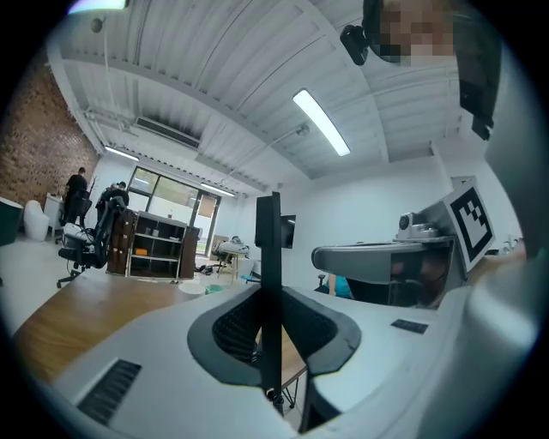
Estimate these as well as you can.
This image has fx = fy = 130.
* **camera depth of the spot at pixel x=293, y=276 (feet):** 8
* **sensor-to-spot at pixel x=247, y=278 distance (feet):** 10
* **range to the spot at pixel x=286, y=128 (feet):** 6
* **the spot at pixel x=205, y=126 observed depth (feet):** 7
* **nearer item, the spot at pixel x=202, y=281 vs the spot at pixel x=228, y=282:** spot at pixel x=202, y=281
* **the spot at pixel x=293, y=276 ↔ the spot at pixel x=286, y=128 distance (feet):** 9
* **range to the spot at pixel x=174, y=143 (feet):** 7
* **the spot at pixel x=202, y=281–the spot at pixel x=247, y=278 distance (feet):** 4
